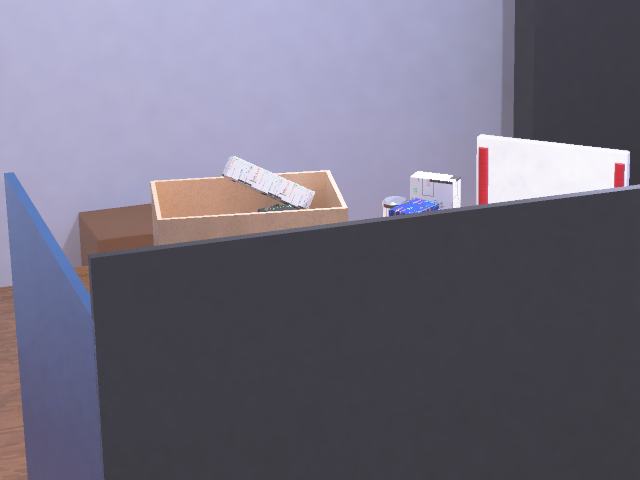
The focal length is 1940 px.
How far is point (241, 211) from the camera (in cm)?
412.4
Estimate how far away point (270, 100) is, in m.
6.740
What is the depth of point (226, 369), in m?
3.301
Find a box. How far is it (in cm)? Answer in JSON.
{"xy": [267, 183], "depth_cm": 403.3}
